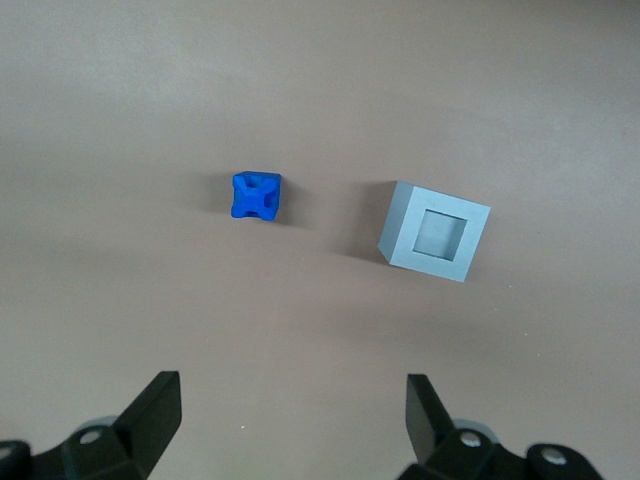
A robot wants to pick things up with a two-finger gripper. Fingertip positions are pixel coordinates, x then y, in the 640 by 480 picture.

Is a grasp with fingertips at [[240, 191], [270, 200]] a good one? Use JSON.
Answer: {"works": false, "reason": "too_narrow"}

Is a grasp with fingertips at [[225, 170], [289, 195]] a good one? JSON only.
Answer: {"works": true}

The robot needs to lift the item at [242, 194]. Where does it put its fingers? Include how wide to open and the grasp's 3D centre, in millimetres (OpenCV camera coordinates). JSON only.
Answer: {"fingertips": [[225, 193], [285, 198]], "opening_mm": 64, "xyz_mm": [-75, -49, 423]}

